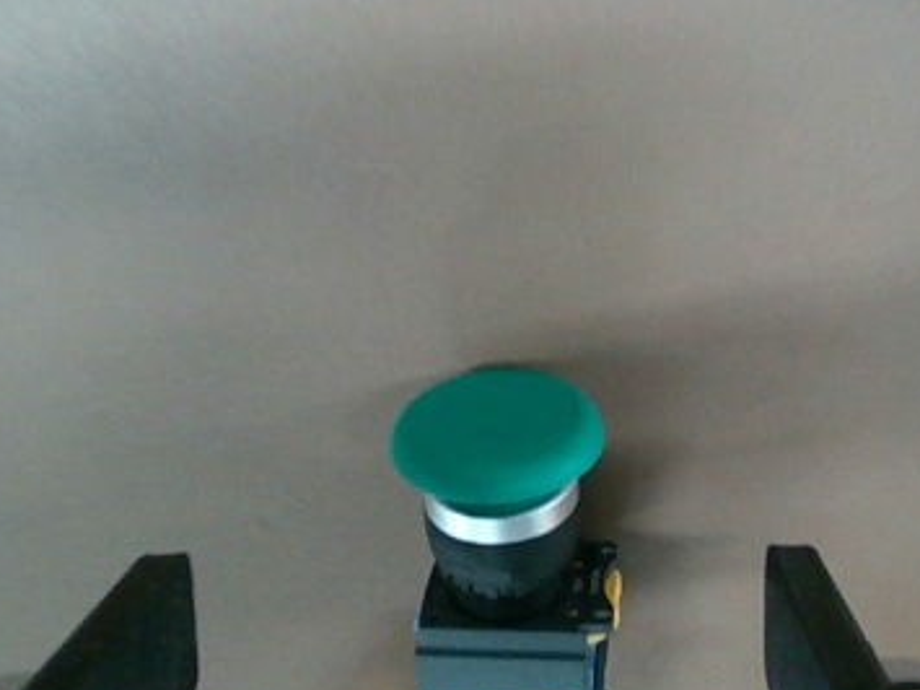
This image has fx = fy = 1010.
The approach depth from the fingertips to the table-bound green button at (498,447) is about 1.3 centimetres.
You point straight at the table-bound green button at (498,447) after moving 0.2 centimetres right and 1.7 centimetres up.
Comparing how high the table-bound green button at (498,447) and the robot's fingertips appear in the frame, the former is higher.
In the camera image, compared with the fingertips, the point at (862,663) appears lower.
